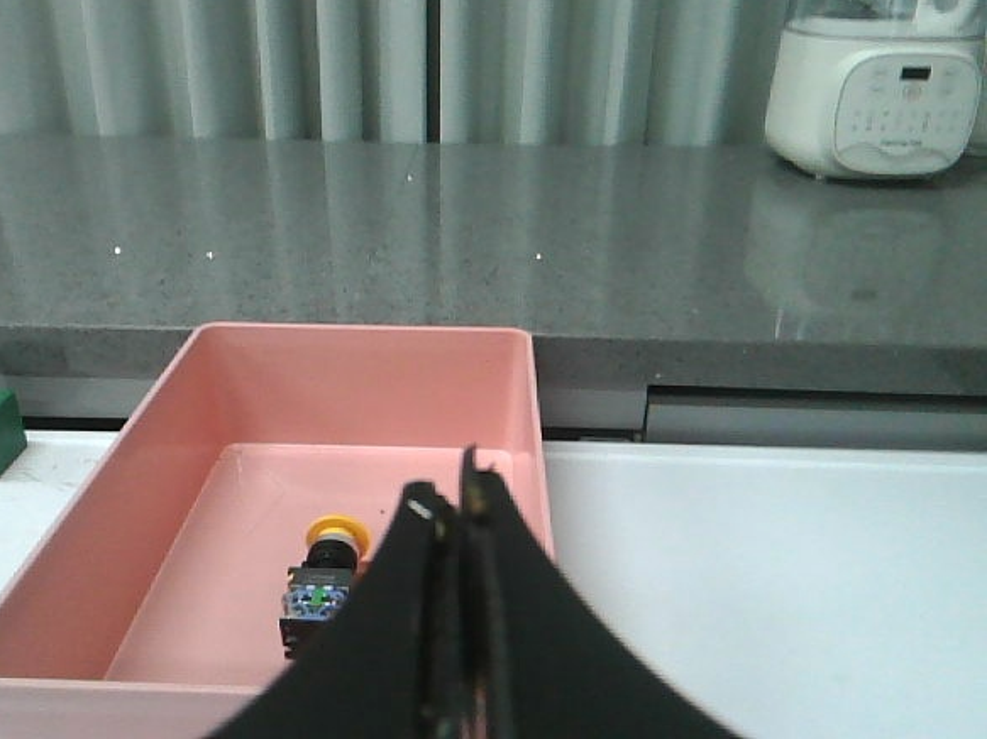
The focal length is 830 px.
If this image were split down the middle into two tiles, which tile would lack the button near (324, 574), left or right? right
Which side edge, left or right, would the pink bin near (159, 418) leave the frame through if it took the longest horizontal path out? right
